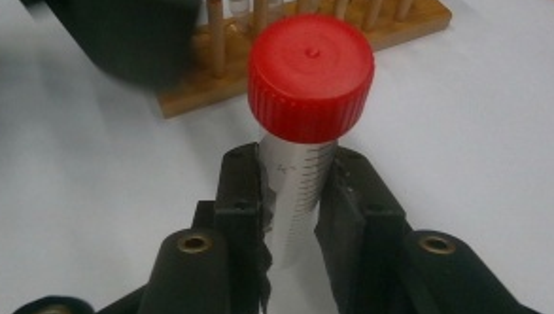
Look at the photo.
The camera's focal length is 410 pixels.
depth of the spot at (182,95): 0.272 metres
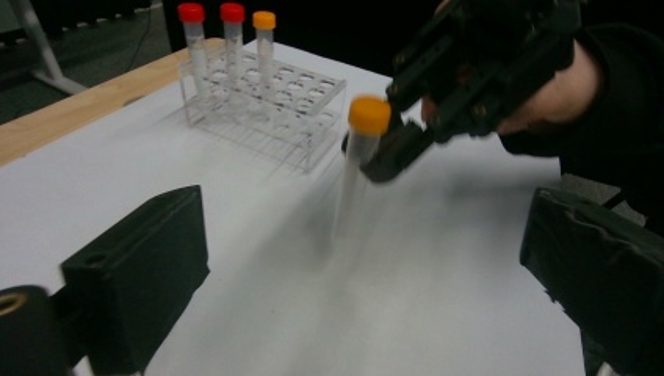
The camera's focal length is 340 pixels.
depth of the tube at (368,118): 0.169 metres
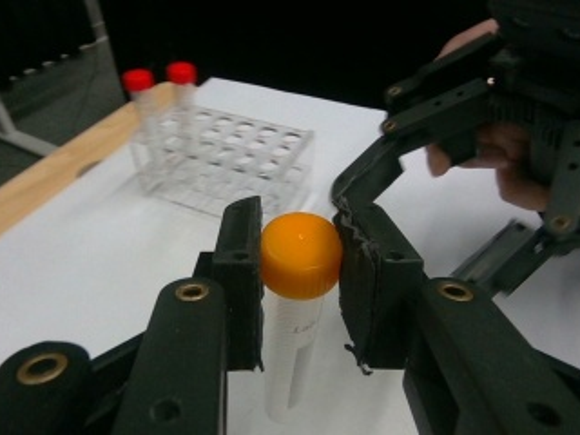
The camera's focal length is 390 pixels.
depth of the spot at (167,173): 0.374 metres
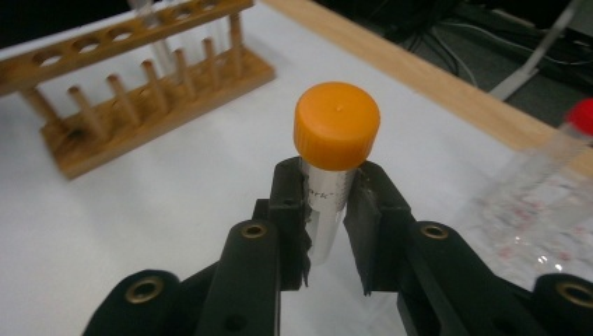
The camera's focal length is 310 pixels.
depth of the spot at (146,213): 0.257 metres
